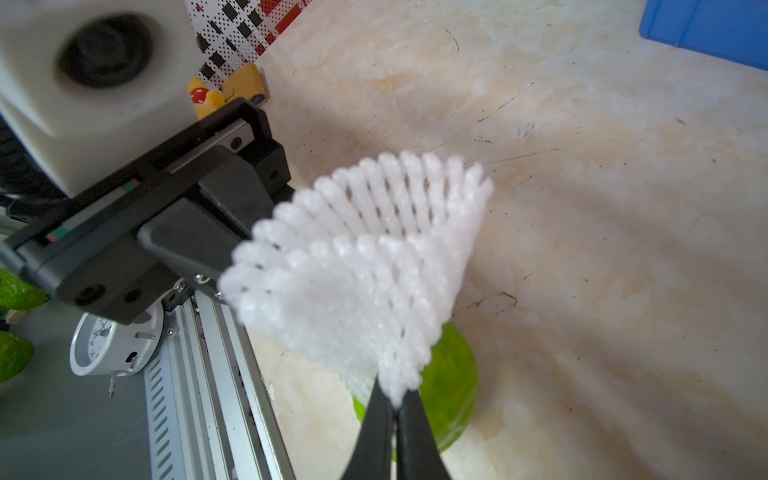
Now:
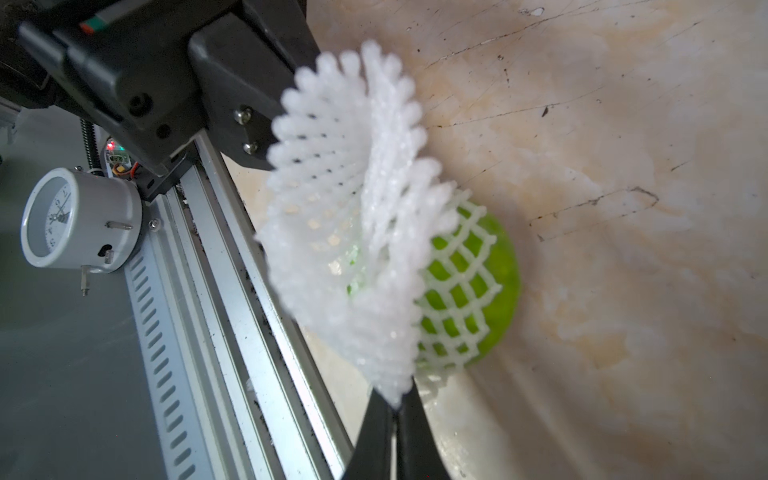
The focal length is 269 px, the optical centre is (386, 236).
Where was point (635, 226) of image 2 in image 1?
[503, 321]
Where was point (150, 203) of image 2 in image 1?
[170, 312]
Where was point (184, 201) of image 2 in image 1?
[196, 309]
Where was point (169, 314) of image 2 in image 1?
[175, 409]
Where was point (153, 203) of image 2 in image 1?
[172, 313]
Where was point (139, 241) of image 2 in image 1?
[158, 346]
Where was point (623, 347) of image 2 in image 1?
[501, 420]
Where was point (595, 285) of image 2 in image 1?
[481, 370]
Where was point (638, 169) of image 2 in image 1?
[503, 279]
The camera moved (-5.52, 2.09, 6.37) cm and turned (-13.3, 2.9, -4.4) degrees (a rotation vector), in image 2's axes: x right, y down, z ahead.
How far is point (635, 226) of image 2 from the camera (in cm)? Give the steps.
Same point in image 1: (503, 321)
Lens distortion: small
Corrected for the turn = (503, 321) rotated by (13.3, -2.9, 4.4) degrees = (478, 263)
Shift in x = 478 - 635 = -157 px
Pixels from centre = 478 - 386 = 92 px
Depth = (focal length * move right - pixels from centre * move ahead) / shift = (269 * (-5.52) - 92 * 6.37) / (-157) = (-1484.88 - 586.04) / (-157) = -2070.92 / (-157) = 13.2 cm
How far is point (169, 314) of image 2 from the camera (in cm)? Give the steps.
Same point in image 1: (175, 409)
Lens distortion: small, but non-square pixels can throw off triangulation
Depth by eye ~ 22.5 cm
